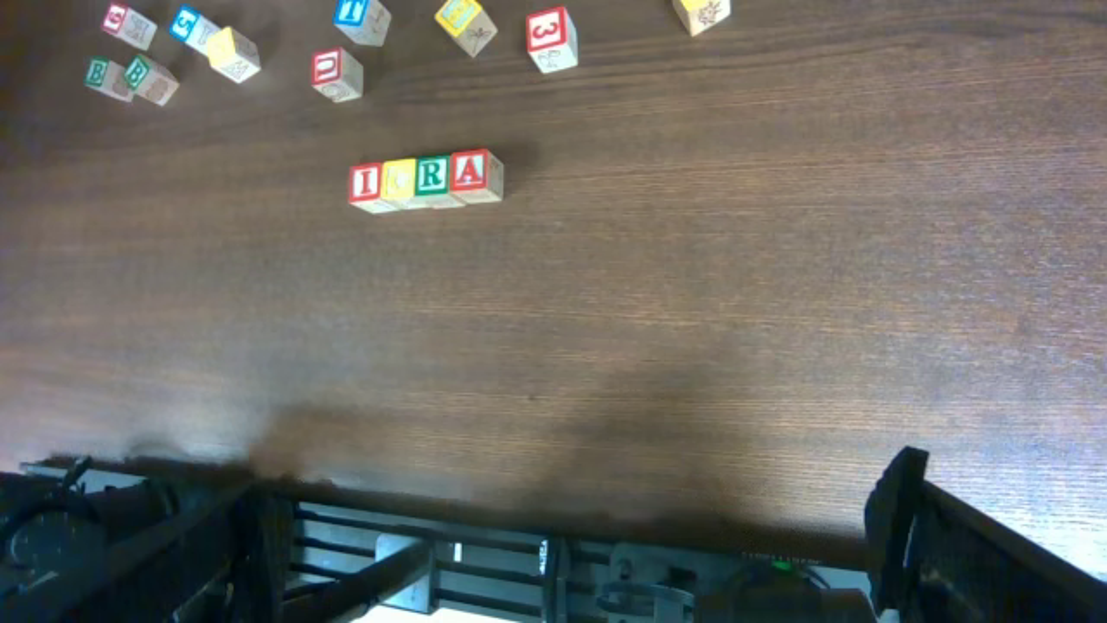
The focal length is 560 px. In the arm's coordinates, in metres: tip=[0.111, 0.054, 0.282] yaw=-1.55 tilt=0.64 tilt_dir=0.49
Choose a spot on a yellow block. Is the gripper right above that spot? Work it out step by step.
Yellow block: at (398, 166)
Where the gripper would land: (690, 419)
Gap right in the picture ≈ -0.211 m
Gap up in the picture ≈ 0.187 m
Picture right, in the arm's axes = (cos(yaw), sin(yaw)) = (cos(-1.55), sin(-1.55)) = (0.021, -1.000)
Picture up, in the arm's axes = (-sin(yaw), cos(yaw)) = (1.000, 0.021)
Move = gap right × picture right + gap up × picture up = -0.211 × (0.021, -1.000) + 0.187 × (1.000, 0.021) = (0.183, 0.215) m
Target = tip + move = (0.111, 0.054) + (0.183, 0.215) = (0.294, 0.269) m
Length of the move = √(0.183² + 0.215²) = 0.282 m
Lined up (within 0.02 m)? 0.282 ≥ 0.02, so no
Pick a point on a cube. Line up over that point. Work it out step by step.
Cube: at (550, 32)
Where the gripper would land: (690, 419)
Gap right in the picture ≈ -0.087 m
Gap up in the picture ≈ 0.274 m
Picture right, in the arm's axes = (cos(yaw), sin(yaw)) = (cos(-1.55), sin(-1.55)) = (0.021, -1.000)
Picture up, in the arm's axes = (-sin(yaw), cos(yaw)) = (1.000, 0.021)
Move = gap right × picture right + gap up × picture up = -0.087 × (0.021, -1.000) + 0.274 × (1.000, 0.021) = (0.272, 0.093) m
Target = tip + move = (0.111, 0.054) + (0.272, 0.093) = (0.383, 0.147) m
Length of the move = √(0.272² + 0.093²) = 0.287 m
Lined up to begin with (within 0.02 m)? 0.287 ≥ 0.02, so no
